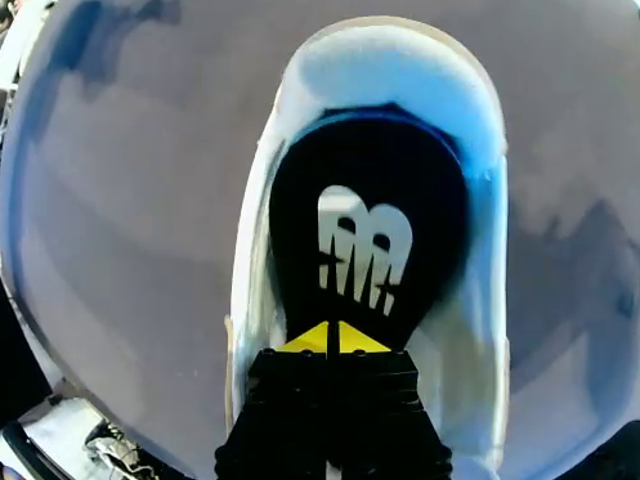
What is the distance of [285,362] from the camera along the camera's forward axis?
7.8 centimetres

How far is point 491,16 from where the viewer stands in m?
0.114

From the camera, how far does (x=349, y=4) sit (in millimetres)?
130

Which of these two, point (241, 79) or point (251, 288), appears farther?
point (241, 79)

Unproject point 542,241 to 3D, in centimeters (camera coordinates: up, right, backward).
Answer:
(-0.4, 15.3, -14.1)

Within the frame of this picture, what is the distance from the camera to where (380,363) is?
0.249ft

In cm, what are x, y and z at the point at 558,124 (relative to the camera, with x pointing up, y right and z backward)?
(8.0, 16.9, -12.3)

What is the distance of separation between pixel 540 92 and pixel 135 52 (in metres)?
0.331

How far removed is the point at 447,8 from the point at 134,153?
0.849 feet

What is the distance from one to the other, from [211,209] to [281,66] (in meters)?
0.104

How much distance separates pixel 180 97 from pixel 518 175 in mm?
239

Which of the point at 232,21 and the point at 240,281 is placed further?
the point at 232,21

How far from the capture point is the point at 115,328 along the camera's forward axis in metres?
0.212

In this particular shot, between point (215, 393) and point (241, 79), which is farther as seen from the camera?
point (215, 393)

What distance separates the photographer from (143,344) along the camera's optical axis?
0.207 m

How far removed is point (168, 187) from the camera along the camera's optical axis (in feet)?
0.564

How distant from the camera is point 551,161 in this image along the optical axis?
0.426 feet

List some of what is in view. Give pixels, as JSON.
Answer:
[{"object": "black insole", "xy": [362, 218]}]
